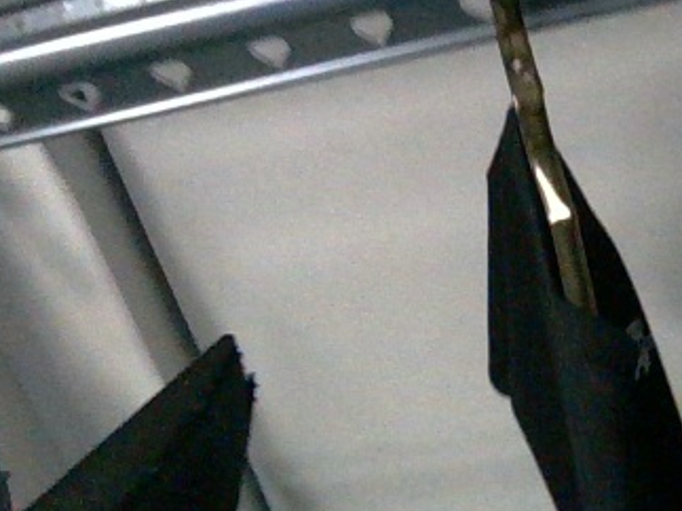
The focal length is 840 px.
Q1. Which way should I jog the tool to line it up with the heart-punched rail at (410, 15), left or right?
A1. left

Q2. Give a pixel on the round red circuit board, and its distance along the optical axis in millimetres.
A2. not in the image

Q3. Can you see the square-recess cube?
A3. nope

